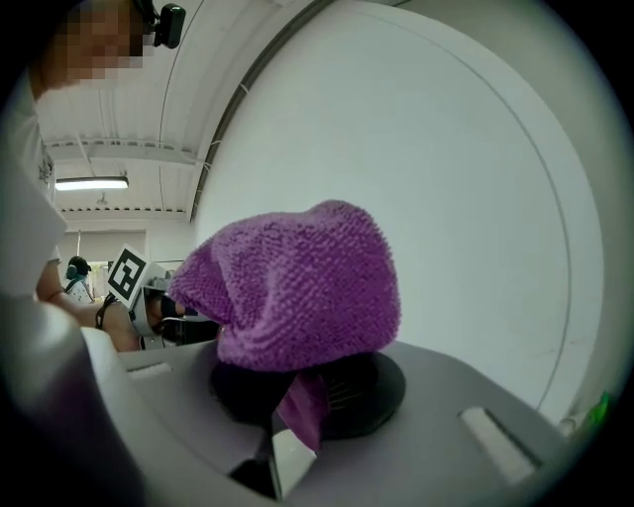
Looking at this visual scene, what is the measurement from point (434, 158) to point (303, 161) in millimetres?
345

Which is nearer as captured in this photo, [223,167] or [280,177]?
[280,177]

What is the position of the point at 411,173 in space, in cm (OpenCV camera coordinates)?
(17.0, -13.9, 22.6)

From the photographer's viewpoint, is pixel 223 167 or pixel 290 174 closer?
pixel 290 174

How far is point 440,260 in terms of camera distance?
20.4cm

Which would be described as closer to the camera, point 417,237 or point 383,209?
point 417,237

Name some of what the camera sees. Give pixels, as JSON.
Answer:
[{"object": "bunched purple terry cloth", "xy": [298, 288]}]

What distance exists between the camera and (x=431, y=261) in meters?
0.214

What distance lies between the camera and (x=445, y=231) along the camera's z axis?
198 mm

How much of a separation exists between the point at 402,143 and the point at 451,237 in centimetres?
19.6

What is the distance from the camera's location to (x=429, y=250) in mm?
216

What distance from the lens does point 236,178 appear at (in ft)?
2.739

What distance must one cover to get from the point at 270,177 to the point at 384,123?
437 mm

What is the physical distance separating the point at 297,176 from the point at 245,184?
17.87 inches

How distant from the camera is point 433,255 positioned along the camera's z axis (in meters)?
0.212

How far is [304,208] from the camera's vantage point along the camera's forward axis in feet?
1.359

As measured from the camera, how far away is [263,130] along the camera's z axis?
23.87 inches

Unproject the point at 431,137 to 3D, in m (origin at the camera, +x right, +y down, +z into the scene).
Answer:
(0.206, -0.206, 0.192)
